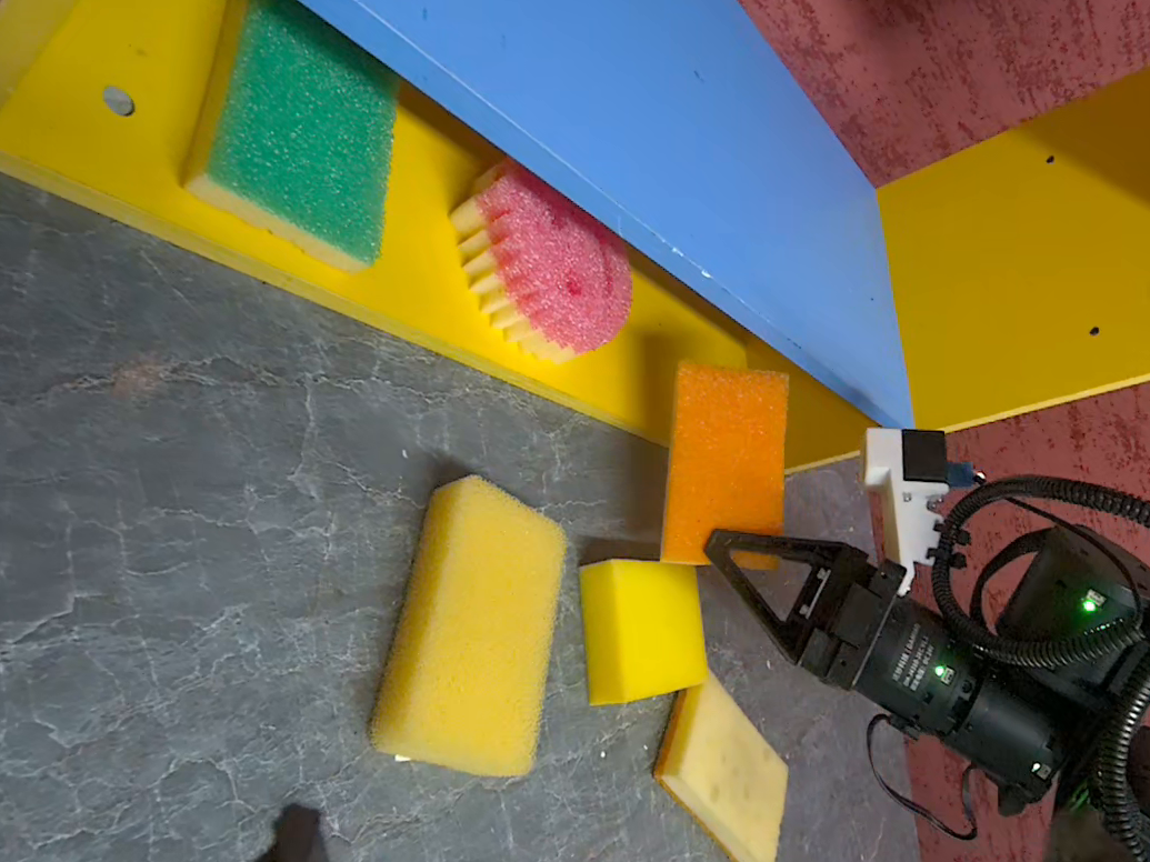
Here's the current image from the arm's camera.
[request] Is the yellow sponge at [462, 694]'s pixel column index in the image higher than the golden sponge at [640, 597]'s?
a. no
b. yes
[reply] a
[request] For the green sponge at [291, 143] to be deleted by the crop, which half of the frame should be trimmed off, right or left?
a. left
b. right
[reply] a
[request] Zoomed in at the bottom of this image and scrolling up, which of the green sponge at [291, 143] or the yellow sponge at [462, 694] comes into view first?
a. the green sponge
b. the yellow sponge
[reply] b
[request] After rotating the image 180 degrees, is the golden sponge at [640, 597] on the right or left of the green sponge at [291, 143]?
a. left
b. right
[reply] a
